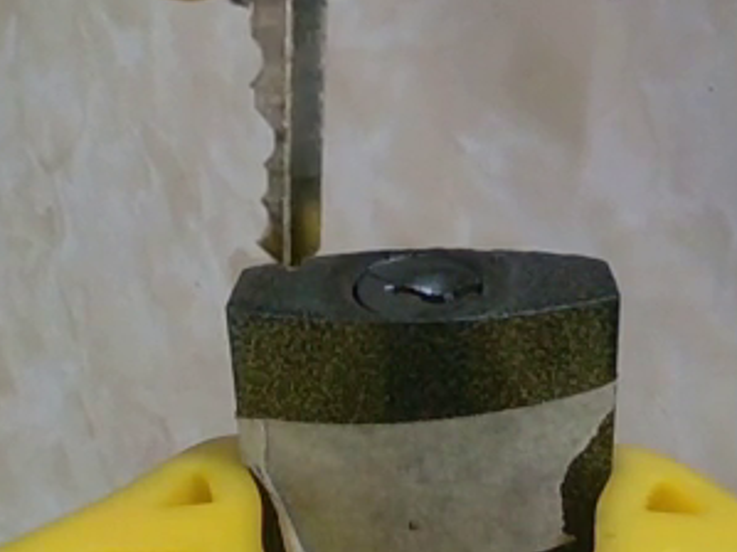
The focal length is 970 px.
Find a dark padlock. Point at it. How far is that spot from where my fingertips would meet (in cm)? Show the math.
Where the fingertips would meet: at (430, 509), depth ≈ 9.4 cm
Dark padlock: at (425, 393), depth ≈ 7.6 cm
Forward = object depth − fingertip depth = 7.6 − 9.4 = -1.8 cm
Right of the fingertips ≈ -0.1 cm
Down from the fingertips ≈ -1.6 cm
Distance = √(forward² + right² + down²) = √((-1.8)² + (-0.1)² + (-1.6)²) = 2.4 cm
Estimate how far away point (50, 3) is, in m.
0.329
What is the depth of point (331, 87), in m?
0.263
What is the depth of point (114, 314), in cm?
33.7
